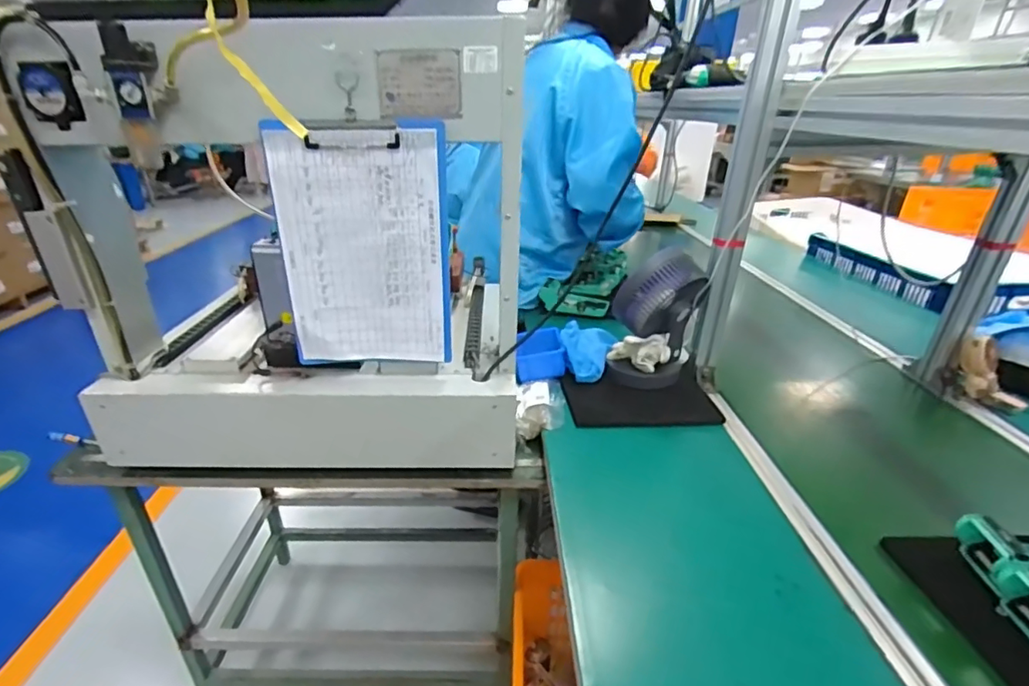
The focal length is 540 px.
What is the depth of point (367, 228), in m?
0.710
